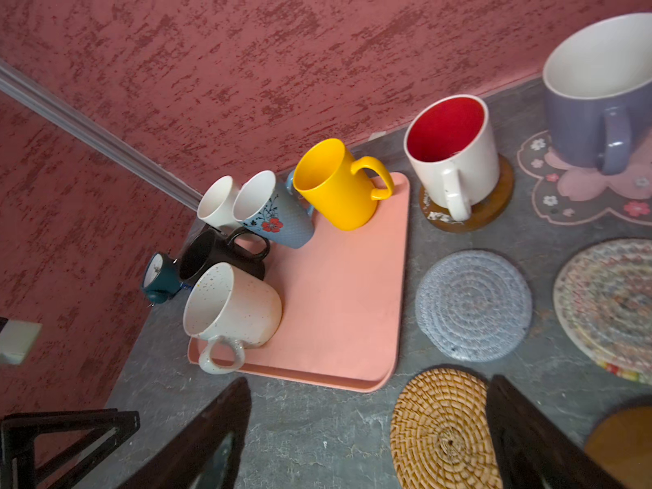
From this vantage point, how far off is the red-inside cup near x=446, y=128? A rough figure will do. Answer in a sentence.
The estimated depth of the red-inside cup near x=446, y=128 from the camera is 310 millimeters.

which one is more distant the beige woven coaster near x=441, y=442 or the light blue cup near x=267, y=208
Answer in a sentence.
In terms of distance to the camera, between the beige woven coaster near x=441, y=442 and the light blue cup near x=267, y=208 the larger belongs to the light blue cup.

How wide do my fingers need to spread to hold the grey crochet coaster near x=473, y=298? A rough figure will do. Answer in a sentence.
To grasp the grey crochet coaster near x=473, y=298, the gripper must open about 107 millimeters.

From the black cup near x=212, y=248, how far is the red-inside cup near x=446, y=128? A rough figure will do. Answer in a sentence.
In the real scene, the black cup near x=212, y=248 and the red-inside cup near x=446, y=128 are separated by 345 millimeters, point to point.

